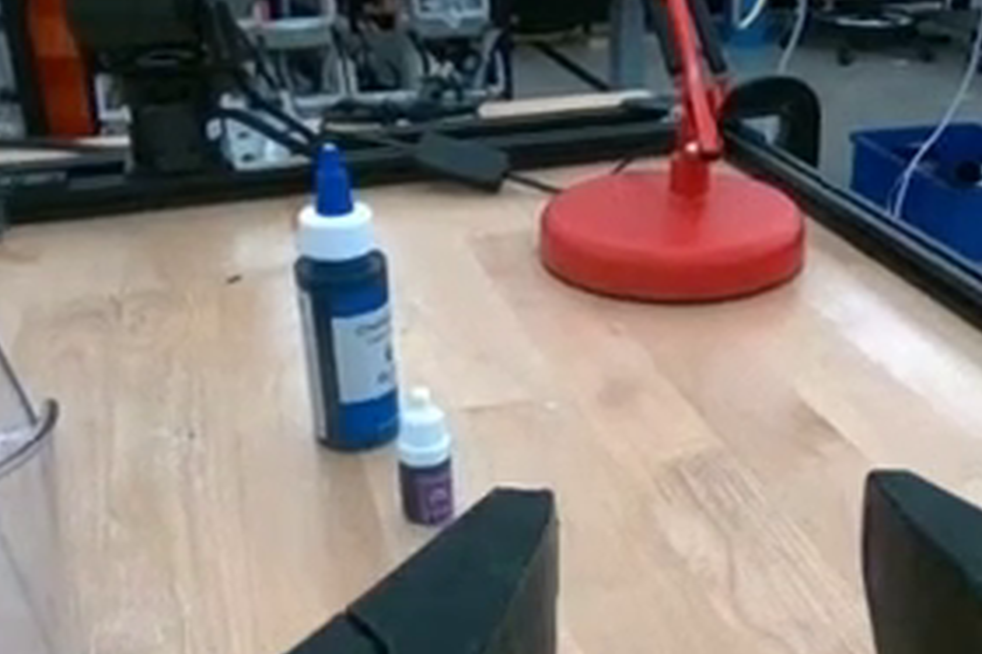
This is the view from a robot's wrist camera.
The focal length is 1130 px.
If this photo were printed as a transparency, would the blue bottle at pixel column 337, row 257 appear on the right or left when viewed face-up?
=> left
Is a small leftward camera yaw a good way to centre the blue bottle at pixel column 337, row 257?
=> yes
